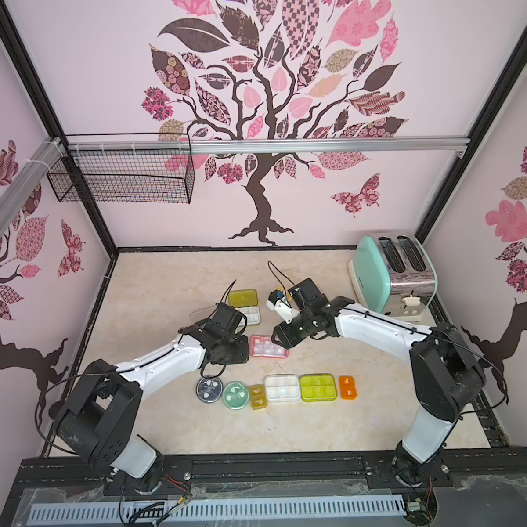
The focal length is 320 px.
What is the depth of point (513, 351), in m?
0.83
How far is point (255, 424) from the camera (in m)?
0.83
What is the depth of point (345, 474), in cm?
76.8
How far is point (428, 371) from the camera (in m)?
0.47
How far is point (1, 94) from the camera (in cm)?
78.3
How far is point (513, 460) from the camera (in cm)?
78.4
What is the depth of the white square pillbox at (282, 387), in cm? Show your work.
Edge pixels: (265, 387), (300, 387)
Real size ≈ 9.6 cm
Size in the image = 300 - 265 = 35 px
Depth = focal length × real size / size in the image = 320 × 9.6 / 35 = 87.8 cm
